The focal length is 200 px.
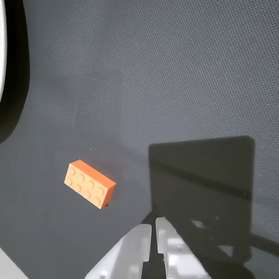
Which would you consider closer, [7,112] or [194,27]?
[194,27]

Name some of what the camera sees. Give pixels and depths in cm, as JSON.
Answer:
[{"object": "lego block", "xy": [89, 183], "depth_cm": 13.0}, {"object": "dark grey mat", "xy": [192, 75], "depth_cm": 10.3}]

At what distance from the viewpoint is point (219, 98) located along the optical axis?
9.8 cm

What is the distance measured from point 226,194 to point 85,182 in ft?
0.28

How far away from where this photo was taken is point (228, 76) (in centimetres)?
9.6

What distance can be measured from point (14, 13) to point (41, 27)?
32mm

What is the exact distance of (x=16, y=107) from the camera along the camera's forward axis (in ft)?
0.56

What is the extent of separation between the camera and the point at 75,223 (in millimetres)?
158

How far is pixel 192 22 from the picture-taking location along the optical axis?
0.327ft

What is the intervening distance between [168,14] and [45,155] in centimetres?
13.2

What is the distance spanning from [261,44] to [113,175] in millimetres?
104

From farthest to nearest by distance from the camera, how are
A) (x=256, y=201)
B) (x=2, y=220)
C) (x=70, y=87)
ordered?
(x=2, y=220)
(x=70, y=87)
(x=256, y=201)

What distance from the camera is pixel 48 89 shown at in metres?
0.15

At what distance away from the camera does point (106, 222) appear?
14.2 centimetres

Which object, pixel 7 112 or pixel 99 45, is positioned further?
pixel 7 112

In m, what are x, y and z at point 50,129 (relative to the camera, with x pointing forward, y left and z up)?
(0.155, 0.069, 0.008)

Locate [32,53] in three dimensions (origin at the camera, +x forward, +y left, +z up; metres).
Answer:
(0.153, 0.081, 0.064)

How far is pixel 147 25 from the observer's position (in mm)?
110
